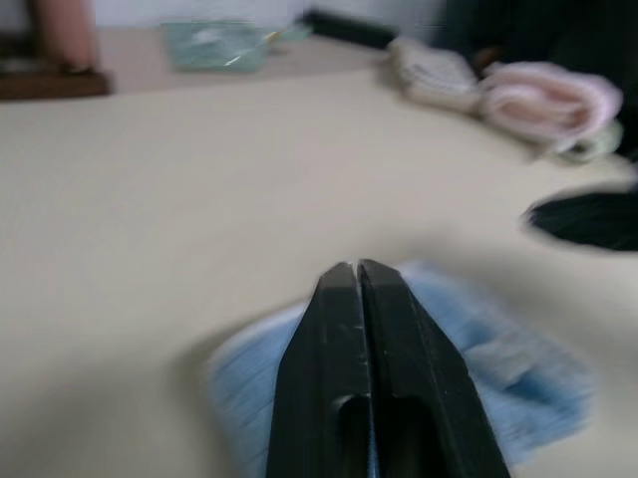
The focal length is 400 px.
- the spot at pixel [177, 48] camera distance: 48.9 centimetres
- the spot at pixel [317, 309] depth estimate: 7.1 centimetres
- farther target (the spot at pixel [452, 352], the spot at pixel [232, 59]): the spot at pixel [232, 59]
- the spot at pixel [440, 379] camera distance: 6.1 centimetres
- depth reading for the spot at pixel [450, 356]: 6.5 centimetres
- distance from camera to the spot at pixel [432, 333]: 6.9 centimetres
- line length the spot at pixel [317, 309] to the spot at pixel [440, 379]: 2.4 centimetres
